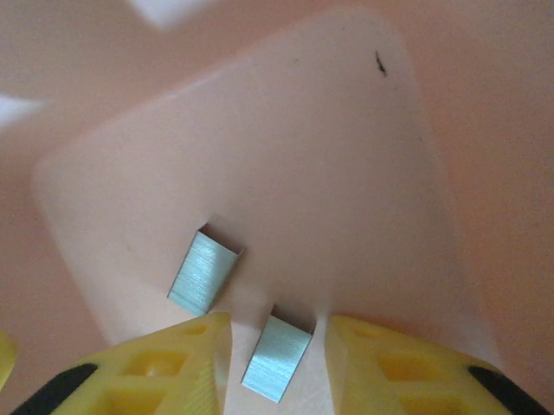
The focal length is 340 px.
1. The point at column 84, row 331 vs the round-cornered pink tray at column 346, row 173: is the first one farther from the camera? Answer yes or no.
yes
2. The point at column 466, row 99 vs the staples at column 277, row 357: is the first one farther from the camera? Answer yes or no.
no
3. Distance of the round-cornered pink tray at column 346, row 173 relative to the staples at column 277, row 357? A rough figure will do. Say it as you would aloud.
five centimetres
